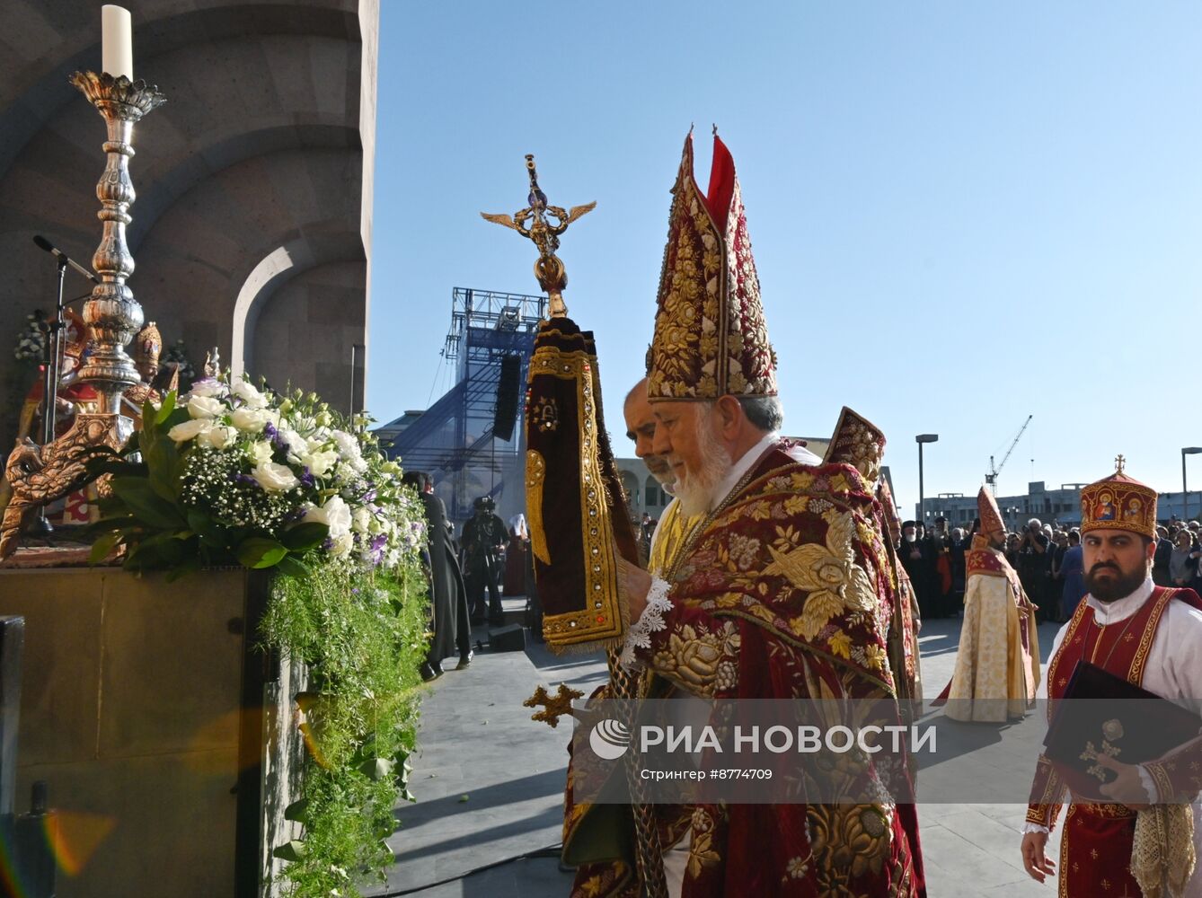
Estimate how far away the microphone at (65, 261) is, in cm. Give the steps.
Edge pixels: (33, 236), (96, 282)
Physical span across the view: about 46.3 cm
Apparent span = sqrt((96 - 33)^2 + (282 - 236)^2) = 78 px
Focal length: about 750 px
Depth = focal length * physical span / apparent span = 750 * 46.3 / 78 = 445.2 cm
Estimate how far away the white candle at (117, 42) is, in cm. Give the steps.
Edge pixels: (116, 5), (117, 77)
Physical span across the view: about 28.2 cm
Apparent span = sqrt((117 - 116)^2 + (77 - 5)^2) = 72 px
Depth = focal length * physical span / apparent span = 750 * 28.2 / 72 = 293.8 cm
